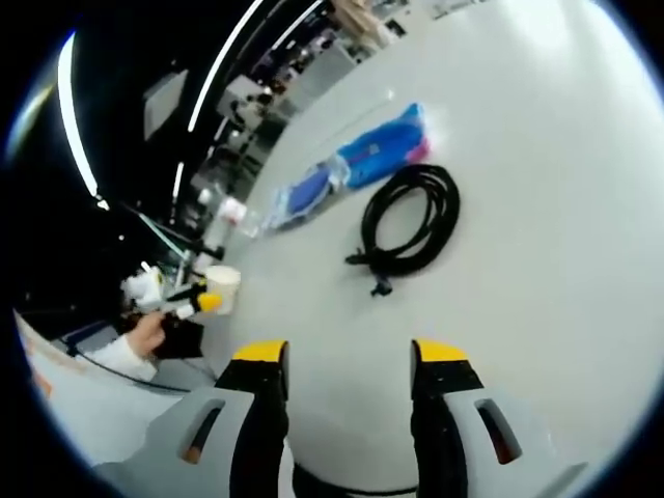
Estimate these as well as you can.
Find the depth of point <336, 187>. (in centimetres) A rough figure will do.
I'd say 29 centimetres.

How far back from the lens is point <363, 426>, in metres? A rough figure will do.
Roughly 0.13 metres from the viewpoint.

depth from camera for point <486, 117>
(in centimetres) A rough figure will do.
I'd estimate 17 centimetres.

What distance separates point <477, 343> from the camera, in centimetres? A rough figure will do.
I'd say 11 centimetres.

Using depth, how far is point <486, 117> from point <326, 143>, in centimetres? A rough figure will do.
It's about 36 centimetres.

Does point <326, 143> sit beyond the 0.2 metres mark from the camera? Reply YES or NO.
YES

